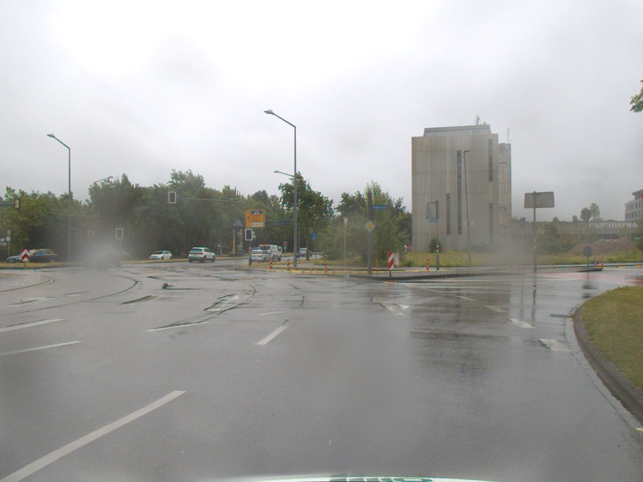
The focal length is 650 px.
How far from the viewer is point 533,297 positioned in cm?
3515

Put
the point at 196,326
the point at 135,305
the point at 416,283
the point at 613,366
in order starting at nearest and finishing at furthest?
the point at 613,366 < the point at 196,326 < the point at 135,305 < the point at 416,283

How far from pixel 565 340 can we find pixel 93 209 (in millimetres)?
76605

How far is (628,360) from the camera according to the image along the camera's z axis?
7725mm

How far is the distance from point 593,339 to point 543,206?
88.4 ft

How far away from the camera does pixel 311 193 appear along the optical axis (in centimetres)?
7963

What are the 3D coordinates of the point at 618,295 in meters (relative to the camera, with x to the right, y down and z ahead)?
(8.11, 1.42, 17.42)

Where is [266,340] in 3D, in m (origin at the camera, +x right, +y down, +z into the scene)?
(-0.80, 1.40, 9.55)

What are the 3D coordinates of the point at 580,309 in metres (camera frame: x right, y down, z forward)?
(5.64, 1.42, 13.91)

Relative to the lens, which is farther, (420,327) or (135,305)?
(420,327)

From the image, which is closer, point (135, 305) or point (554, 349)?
point (554, 349)

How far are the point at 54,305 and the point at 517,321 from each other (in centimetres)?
980

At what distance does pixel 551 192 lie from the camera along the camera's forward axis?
34507mm

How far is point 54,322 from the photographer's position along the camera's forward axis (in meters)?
11.2

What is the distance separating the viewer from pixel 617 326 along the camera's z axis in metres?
10.9

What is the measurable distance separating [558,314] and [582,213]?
84.5 feet

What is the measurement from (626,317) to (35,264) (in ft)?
158

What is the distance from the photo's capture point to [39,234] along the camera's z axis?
262ft

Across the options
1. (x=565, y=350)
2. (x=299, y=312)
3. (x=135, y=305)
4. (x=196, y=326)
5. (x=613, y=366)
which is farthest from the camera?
(x=135, y=305)

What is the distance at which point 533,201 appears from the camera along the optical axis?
116 ft

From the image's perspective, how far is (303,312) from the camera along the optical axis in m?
13.6

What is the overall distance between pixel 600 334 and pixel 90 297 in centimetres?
1230

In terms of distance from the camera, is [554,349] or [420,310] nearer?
[554,349]
